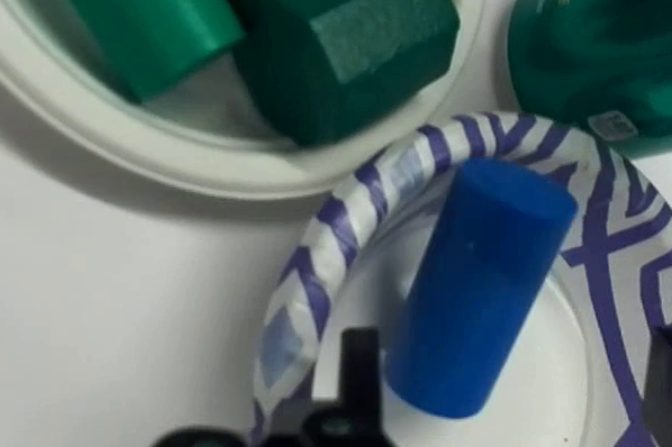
Find the blue cylinder block at <480, 286> in the image. Is the patterned black-and-white bowl at <626, 254> to the right or left of it?
(1) left
(2) right
(2) right
In the picture, does the path from the patterned black-and-white bowl at <626, 254> to the white plate at <132, 153> go down or up?
(1) down
(2) up
(2) up
Across the image, toward the blue cylinder block at <480, 286>, which way does the white plate at <132, 153> need to go? Left or right?
(1) right
(2) left
(1) right
is the blue cylinder block at <480, 286> more than 6 cm across
(1) No
(2) Yes
(1) No
As seen in the frame, should the white plate at <132, 153> be carried up or down to reach the blue cylinder block at <480, 286>?
(1) up
(2) down
(2) down
